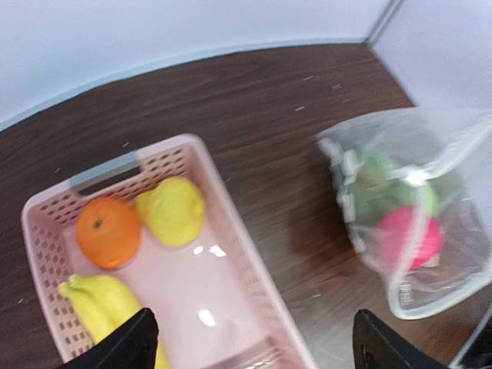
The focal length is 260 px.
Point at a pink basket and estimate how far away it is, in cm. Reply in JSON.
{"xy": [209, 291], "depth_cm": 28.3}
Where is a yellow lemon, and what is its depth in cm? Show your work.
Pixel: (171, 209)
Edge pixels: (158, 185), (191, 240)
Apparent span = √((191 - 158)² + (240 - 185)²) = 64 px
Real span ≈ 6.7 cm
Distance = focal length · real span / apparent span = 260 · 6.7 / 64 = 27.2 cm
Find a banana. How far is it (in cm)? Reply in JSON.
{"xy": [96, 322], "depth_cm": 21.5}
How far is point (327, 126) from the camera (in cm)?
41.1
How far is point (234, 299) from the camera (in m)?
0.285
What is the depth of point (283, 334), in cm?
22.6
